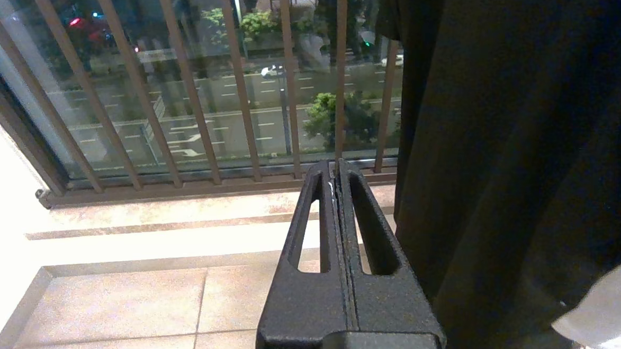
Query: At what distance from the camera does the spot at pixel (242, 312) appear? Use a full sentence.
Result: Looking through the camera, the spot at pixel (242, 312) is about 108.0 centimeters away.
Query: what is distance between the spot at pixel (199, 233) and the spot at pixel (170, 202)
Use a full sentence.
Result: The segment joining the spot at pixel (199, 233) and the spot at pixel (170, 202) has a length of 13.6 centimeters.
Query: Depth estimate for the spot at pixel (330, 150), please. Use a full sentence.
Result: Relative to the camera, the spot at pixel (330, 150) sits at a depth of 107.1 centimeters.
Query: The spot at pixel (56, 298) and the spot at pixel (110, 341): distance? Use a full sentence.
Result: The estimated distance from the spot at pixel (110, 341) to the spot at pixel (56, 298) is 28.5 centimeters.
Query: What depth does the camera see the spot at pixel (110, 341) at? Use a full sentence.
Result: The depth of the spot at pixel (110, 341) is 102.2 centimeters.
